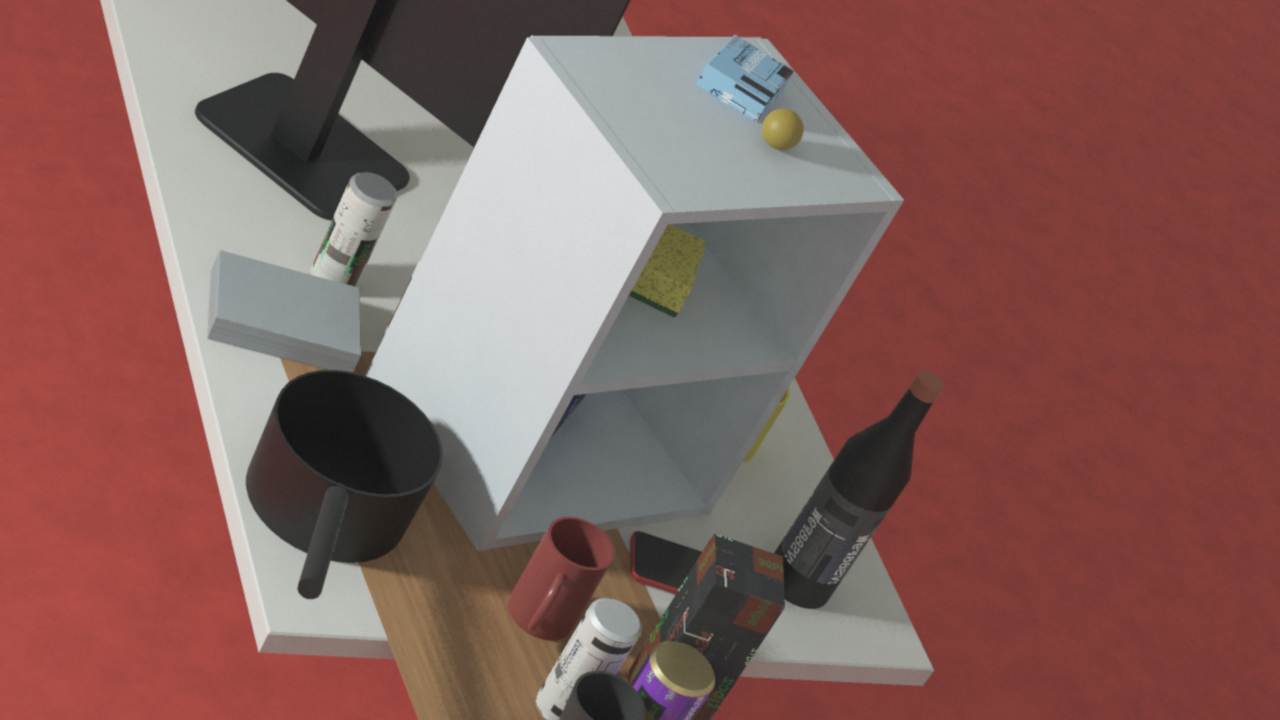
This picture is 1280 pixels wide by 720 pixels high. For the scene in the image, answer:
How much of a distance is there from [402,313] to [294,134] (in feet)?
1.237

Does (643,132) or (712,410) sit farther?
(712,410)

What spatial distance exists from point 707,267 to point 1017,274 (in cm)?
216.1

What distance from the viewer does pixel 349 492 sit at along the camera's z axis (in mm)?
2299

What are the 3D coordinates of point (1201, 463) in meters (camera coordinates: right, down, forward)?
(1.001, 0.185, 4.413)

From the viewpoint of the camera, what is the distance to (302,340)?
8.318ft

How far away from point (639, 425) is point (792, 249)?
306mm

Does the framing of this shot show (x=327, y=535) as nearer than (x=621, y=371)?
Yes

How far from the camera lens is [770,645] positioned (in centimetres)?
253.6

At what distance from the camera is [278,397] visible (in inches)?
92.60

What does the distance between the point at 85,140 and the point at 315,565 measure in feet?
5.771

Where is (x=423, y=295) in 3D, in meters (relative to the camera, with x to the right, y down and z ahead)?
(-0.218, -0.065, 2.492)

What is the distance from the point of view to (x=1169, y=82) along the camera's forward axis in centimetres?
557.0

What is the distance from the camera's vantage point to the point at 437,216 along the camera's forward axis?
112.31 inches

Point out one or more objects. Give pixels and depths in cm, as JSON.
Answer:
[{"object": "monitor", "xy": [409, 52], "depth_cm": 271.0}]

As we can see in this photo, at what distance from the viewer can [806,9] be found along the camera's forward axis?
5085 mm

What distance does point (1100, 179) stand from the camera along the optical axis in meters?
5.072

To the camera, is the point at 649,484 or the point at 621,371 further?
the point at 649,484
